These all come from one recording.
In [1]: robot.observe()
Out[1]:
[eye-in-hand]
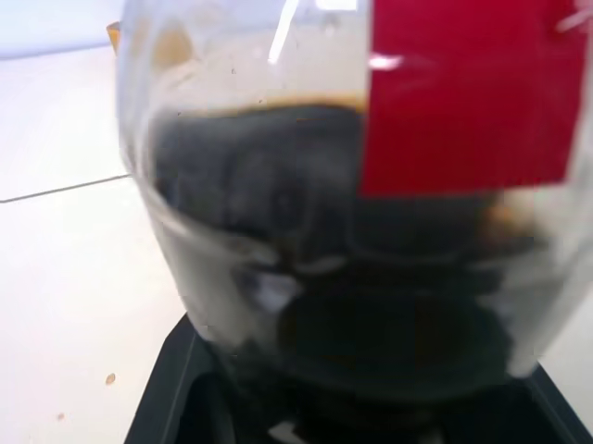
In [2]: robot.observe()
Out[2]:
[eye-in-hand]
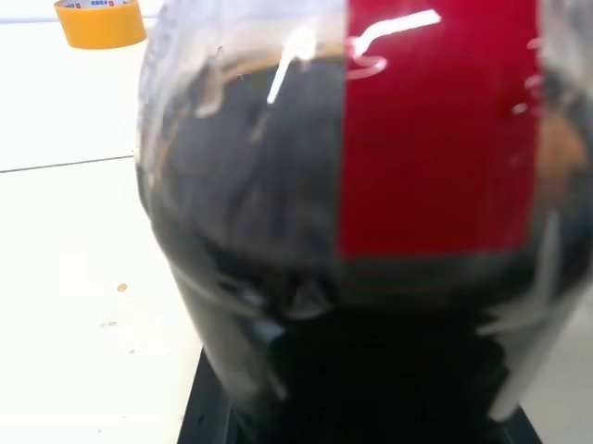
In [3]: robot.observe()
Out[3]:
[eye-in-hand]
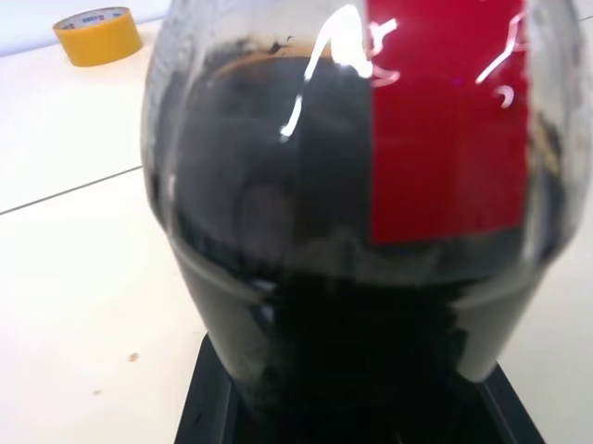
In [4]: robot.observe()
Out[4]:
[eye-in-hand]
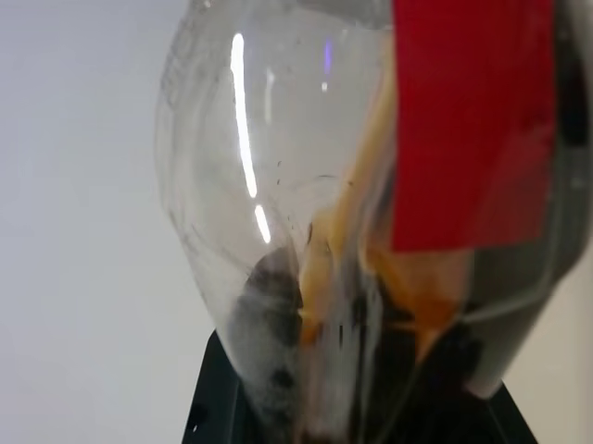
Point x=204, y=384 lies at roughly 0.068 meters from the camera.
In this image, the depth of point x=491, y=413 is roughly 0.067 meters.
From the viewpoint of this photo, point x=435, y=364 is 0.061 meters away.
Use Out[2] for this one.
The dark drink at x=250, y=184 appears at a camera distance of 0.110 meters.
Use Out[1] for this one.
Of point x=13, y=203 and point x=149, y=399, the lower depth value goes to point x=149, y=399.
